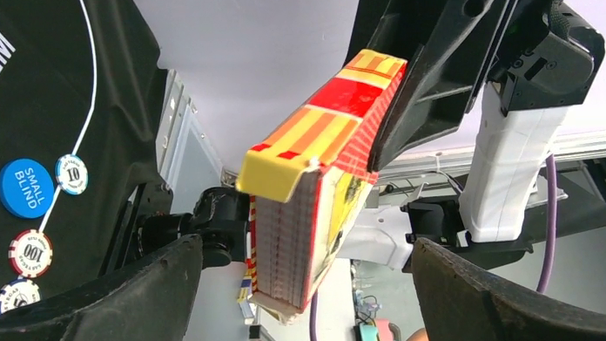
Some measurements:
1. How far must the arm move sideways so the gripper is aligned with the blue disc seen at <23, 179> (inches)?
9.4 inches left, more or less.
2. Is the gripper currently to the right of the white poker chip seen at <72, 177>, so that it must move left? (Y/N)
Y
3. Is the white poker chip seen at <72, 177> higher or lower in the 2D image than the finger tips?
In the 2D image, the white poker chip seen at <72, 177> appears higher than the finger tips.
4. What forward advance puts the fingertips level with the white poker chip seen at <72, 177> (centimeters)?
Roughly 17.0 centimeters ahead of the tips.
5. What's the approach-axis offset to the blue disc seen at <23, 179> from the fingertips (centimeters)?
About 12.9 centimeters along the axis.
